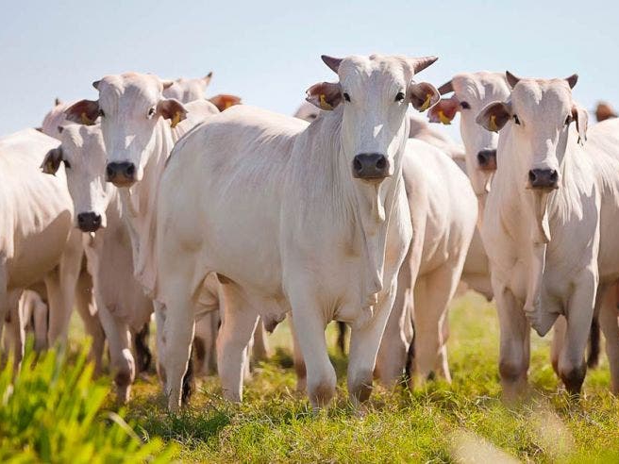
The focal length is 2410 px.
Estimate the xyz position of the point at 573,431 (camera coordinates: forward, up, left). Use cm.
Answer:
(1308, -108, -143)

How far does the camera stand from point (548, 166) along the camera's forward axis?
577 inches

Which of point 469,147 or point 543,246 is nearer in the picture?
point 543,246

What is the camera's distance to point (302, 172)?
13972mm

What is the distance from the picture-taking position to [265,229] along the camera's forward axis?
47.4ft

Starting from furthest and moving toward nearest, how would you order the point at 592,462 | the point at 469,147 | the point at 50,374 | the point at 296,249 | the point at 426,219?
the point at 469,147 → the point at 426,219 → the point at 296,249 → the point at 50,374 → the point at 592,462

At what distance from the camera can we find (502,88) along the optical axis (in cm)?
2026

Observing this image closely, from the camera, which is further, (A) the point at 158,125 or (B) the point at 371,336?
(A) the point at 158,125

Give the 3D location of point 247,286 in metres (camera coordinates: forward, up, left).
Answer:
(14.92, -0.33, 0.38)

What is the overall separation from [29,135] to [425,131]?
373 centimetres

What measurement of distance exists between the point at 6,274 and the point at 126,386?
1.34 metres

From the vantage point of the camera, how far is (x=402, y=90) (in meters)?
13.3

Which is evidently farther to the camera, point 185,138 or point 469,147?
point 469,147

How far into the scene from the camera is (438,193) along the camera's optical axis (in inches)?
669

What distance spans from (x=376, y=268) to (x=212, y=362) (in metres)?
9.63

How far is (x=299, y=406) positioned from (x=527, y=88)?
8.41 ft

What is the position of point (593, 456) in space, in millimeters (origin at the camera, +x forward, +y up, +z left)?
(10231, -955, -1203)

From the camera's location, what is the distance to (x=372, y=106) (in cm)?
1310

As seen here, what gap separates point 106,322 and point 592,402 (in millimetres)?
4920

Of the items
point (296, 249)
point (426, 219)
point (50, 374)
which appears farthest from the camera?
point (426, 219)

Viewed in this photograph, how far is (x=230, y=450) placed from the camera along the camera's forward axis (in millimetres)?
12298

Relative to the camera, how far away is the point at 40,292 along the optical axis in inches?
889

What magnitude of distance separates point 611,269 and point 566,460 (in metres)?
6.62
